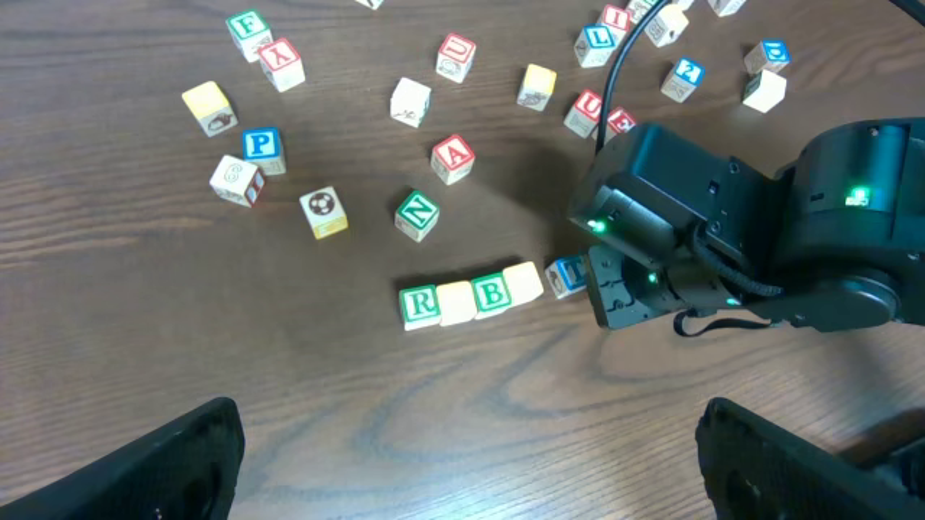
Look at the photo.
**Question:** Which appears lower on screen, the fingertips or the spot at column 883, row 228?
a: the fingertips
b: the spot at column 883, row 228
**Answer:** a

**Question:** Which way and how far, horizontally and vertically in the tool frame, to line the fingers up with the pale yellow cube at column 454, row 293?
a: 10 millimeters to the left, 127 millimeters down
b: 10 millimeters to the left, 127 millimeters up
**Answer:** a

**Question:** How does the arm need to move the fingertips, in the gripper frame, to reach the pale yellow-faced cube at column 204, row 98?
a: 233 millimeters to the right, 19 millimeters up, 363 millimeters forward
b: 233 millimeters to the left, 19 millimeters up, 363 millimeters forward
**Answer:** b

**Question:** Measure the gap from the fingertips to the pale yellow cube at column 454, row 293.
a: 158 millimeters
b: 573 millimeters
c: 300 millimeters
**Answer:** c

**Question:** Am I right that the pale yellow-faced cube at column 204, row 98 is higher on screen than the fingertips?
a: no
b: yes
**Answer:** b

